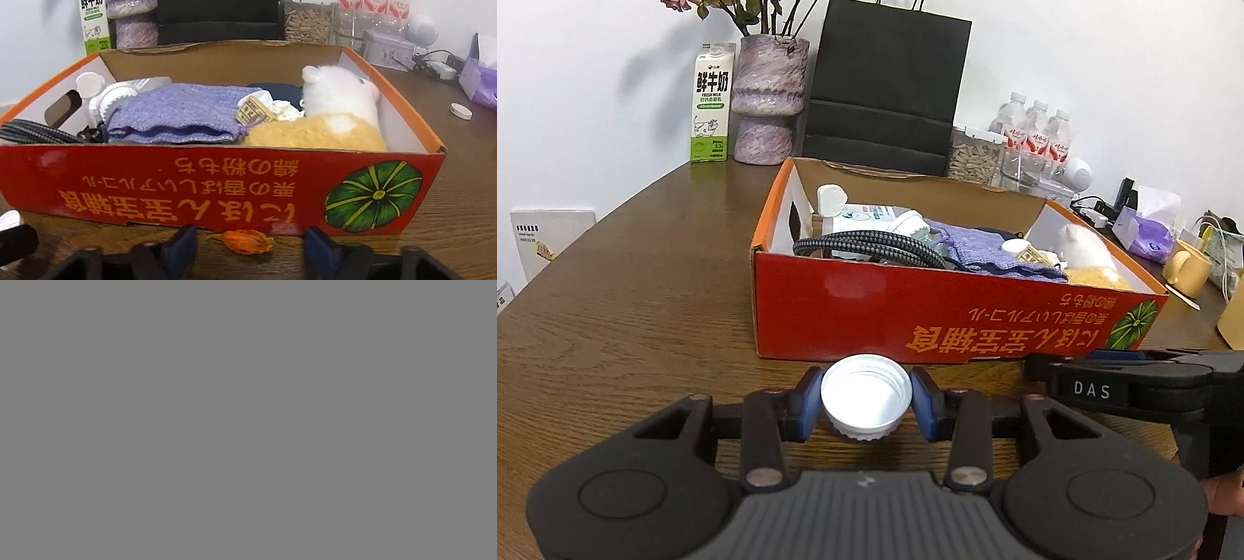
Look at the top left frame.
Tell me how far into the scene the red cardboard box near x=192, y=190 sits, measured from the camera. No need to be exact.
Approx. 6 inches

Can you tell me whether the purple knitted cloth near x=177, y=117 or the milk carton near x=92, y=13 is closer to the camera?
The purple knitted cloth

